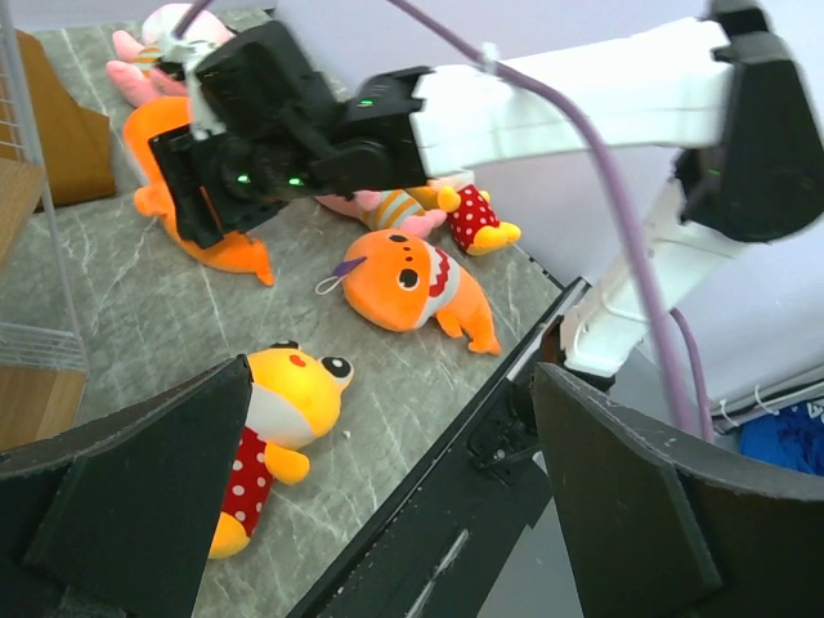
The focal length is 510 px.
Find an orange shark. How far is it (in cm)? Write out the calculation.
Location: (404, 282)
Opposite edges: (417, 327), (437, 249)
Span in the image = sqrt((437 - 417)^2 + (327 - 249)^2) = 81 px
Real span: about 8.9 cm
Depth = focal length * real span / span in the image = 510 * 8.9 / 81 = 56.0 cm
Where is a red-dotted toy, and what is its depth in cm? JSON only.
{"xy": [479, 232], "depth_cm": 68.9}
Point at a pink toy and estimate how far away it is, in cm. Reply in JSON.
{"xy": [133, 74], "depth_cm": 57.9}
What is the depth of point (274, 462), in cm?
40.3
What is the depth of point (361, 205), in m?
0.614
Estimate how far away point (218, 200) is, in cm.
42.8
